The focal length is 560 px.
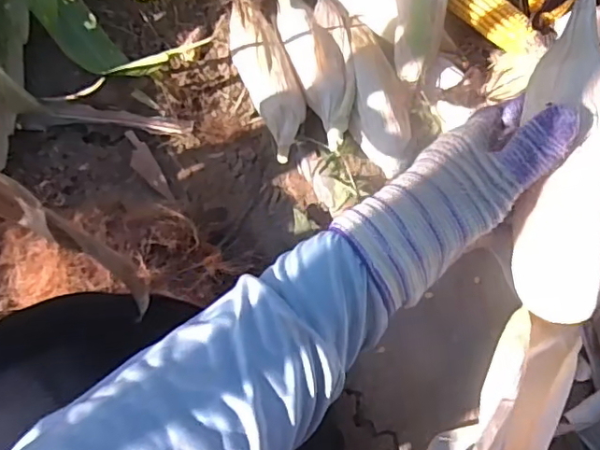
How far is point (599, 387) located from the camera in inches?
24.08

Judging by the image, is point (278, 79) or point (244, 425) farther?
point (278, 79)

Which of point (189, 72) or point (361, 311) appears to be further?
point (189, 72)

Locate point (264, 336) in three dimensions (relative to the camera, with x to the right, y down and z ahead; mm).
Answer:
(-14, 48, 256)

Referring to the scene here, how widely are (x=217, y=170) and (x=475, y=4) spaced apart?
39.0 cm

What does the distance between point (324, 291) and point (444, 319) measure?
43.9 centimetres

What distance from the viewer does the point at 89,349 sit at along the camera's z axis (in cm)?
31.4

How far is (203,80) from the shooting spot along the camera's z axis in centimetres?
76.7

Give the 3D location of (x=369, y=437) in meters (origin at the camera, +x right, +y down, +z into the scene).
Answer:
(0.085, 0.244, 0.670)

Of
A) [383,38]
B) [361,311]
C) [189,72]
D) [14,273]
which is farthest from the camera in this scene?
[189,72]

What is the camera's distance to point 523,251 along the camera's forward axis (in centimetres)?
30.9

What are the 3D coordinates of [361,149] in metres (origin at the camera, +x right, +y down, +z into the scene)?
(0.079, -0.096, 0.697)

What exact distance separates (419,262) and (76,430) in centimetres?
16.0

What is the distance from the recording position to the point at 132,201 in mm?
730

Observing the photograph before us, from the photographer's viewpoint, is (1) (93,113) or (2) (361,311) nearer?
(2) (361,311)

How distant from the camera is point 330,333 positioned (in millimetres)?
262

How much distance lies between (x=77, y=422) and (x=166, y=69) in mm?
600

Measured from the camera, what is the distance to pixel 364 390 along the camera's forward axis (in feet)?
2.230

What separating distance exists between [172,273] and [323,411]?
392mm

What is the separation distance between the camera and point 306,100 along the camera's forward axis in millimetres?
693

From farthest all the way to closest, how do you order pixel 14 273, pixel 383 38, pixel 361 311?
1. pixel 383 38
2. pixel 14 273
3. pixel 361 311

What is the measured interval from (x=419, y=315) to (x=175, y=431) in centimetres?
47.1

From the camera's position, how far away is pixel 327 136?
684 mm
